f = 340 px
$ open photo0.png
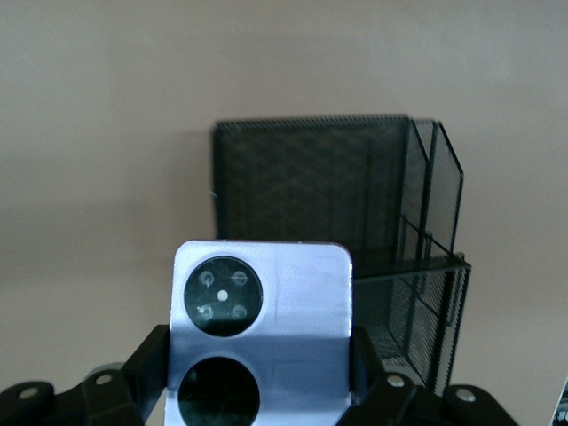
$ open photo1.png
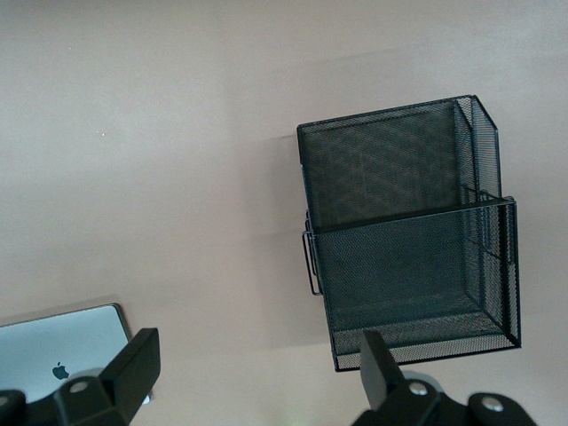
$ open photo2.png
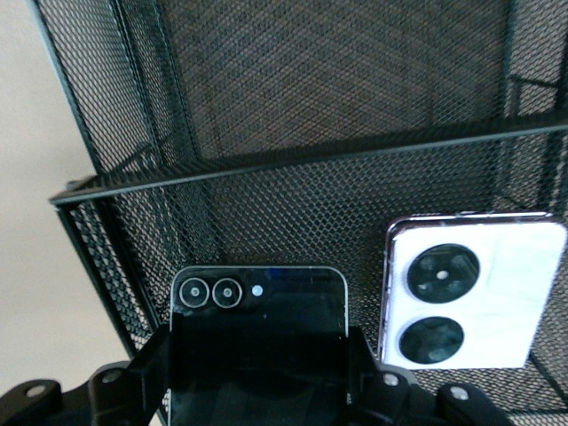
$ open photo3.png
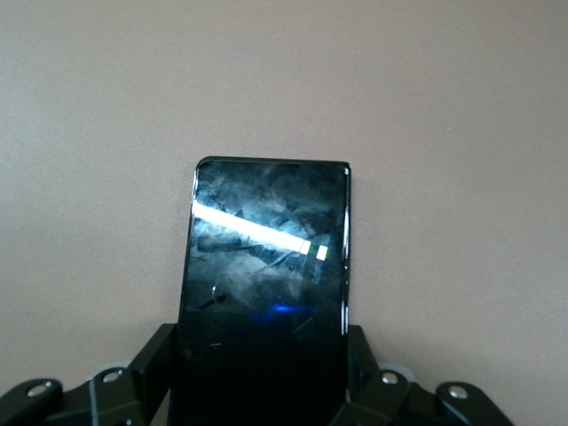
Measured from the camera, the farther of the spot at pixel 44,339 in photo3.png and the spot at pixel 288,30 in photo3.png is the spot at pixel 288,30 in photo3.png.
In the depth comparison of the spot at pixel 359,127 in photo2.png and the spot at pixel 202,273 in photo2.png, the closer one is the spot at pixel 202,273 in photo2.png.
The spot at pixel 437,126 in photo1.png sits 535 mm from the camera.
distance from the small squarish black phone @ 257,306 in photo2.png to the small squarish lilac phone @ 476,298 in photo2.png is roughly 102 mm
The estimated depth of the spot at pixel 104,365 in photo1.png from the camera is 641 mm.
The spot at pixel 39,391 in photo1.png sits 658 mm from the camera.
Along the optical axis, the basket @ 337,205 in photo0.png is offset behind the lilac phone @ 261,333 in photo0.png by 318 mm.
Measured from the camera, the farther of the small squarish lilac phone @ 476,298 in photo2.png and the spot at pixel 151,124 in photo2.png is the spot at pixel 151,124 in photo2.png.
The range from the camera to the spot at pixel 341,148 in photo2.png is 127 mm.
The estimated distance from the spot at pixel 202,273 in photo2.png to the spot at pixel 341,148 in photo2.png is 74 mm.
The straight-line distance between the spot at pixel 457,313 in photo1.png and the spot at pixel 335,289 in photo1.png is 199 mm.
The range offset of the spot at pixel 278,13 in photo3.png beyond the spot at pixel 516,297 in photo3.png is 33 mm.
